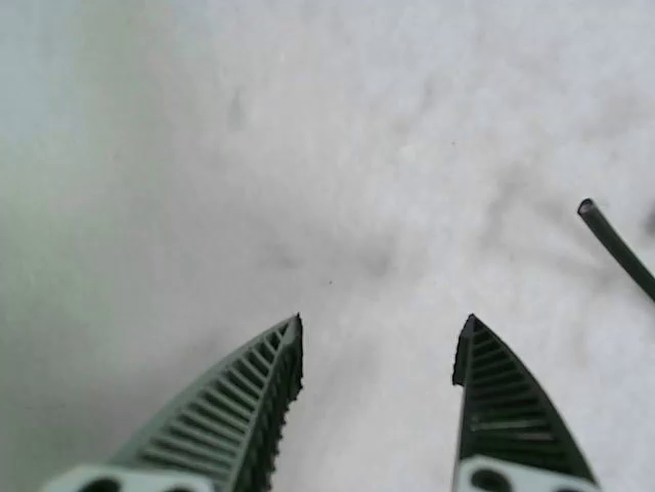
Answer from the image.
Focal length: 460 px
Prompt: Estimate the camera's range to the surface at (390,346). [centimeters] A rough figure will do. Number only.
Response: 14

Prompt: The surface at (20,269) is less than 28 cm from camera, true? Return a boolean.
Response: true

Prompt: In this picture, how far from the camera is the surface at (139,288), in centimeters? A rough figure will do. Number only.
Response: 15

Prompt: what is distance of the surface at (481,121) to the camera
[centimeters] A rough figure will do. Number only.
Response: 13

